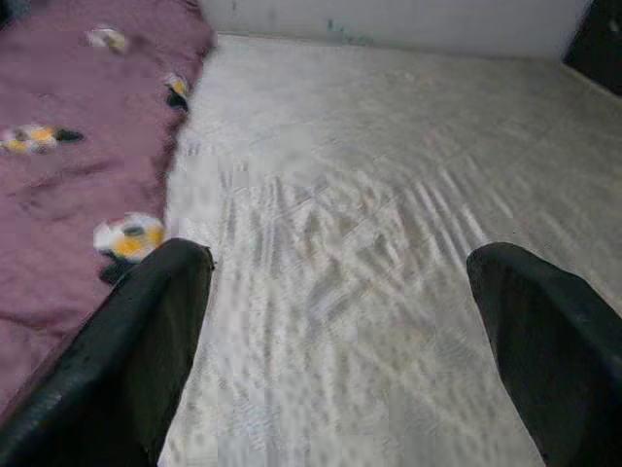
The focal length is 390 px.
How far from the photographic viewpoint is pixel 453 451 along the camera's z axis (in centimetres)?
38.3

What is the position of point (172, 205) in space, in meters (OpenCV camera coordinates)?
(-0.219, -0.039, 0.618)

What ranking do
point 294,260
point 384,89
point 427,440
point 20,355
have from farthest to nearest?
point 384,89 > point 294,260 > point 427,440 > point 20,355

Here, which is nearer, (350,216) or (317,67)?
(350,216)

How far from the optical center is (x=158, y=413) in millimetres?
72

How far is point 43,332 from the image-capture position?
384 millimetres

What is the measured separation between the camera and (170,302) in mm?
75

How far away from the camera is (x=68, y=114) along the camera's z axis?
753mm

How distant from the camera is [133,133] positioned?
0.71m

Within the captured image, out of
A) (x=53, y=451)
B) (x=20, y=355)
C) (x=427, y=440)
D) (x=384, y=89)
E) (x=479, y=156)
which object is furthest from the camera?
(x=384, y=89)

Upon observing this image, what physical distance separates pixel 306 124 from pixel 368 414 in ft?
2.06

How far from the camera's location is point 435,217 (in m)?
0.66

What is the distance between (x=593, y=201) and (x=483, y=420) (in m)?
0.56

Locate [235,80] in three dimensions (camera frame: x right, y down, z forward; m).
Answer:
(-0.196, -0.382, 1.004)

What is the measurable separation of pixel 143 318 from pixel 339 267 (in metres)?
0.49

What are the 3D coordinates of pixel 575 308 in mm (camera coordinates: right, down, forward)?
(45, 13, 67)

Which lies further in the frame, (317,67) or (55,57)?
(317,67)

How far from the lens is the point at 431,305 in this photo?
51.6 cm

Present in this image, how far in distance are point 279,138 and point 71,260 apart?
453mm

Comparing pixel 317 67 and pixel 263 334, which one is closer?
pixel 263 334

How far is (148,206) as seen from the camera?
0.58 metres

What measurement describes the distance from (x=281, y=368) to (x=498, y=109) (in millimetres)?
938

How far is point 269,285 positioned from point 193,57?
2.479ft
